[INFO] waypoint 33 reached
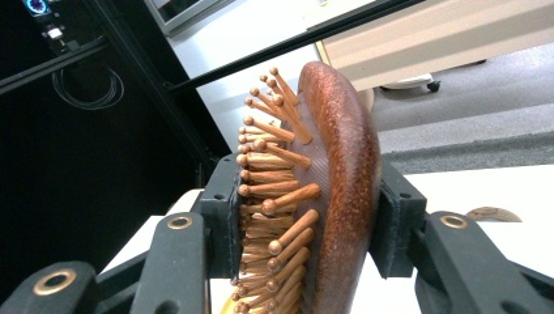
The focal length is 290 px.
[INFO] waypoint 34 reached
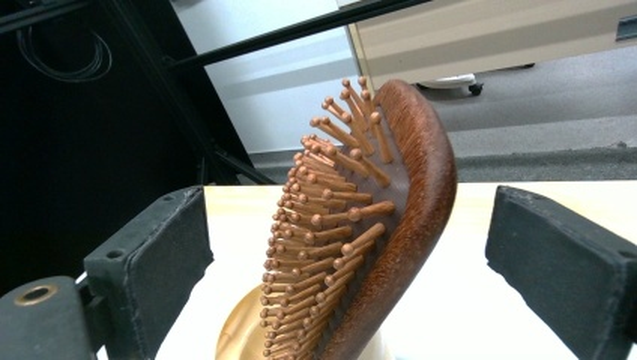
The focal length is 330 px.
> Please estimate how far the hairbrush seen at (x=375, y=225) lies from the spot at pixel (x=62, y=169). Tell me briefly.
Approximately 56.5 inches.
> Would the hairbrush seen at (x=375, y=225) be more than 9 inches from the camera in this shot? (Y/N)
N
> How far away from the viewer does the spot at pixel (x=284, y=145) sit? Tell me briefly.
Around 67.5 inches.
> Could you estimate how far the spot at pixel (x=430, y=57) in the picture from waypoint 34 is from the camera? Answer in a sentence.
The camera is 48.4 inches from the spot at pixel (x=430, y=57) in the picture from waypoint 34.
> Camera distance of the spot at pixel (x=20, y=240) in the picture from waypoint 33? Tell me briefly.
41.6 inches or so.
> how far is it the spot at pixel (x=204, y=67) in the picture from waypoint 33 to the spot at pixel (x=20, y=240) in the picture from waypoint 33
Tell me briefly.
About 42.8 inches.
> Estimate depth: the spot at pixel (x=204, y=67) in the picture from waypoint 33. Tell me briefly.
60.3 inches.
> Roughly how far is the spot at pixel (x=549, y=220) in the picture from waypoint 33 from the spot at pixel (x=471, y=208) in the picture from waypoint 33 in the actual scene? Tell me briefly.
Estimated: 2.3 inches.
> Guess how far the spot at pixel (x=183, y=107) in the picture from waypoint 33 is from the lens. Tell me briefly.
Around 56.5 inches.
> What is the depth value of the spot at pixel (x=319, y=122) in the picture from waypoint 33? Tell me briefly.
Somewhere near 3.6 inches.
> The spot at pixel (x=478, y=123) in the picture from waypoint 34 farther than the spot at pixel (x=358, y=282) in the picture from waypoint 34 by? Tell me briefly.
Approximately 54.4 inches.
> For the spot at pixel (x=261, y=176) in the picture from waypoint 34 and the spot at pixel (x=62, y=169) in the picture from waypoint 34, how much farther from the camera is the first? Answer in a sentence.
My estimate is 15.9 inches.
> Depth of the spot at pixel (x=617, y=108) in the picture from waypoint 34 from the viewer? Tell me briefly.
49.7 inches.
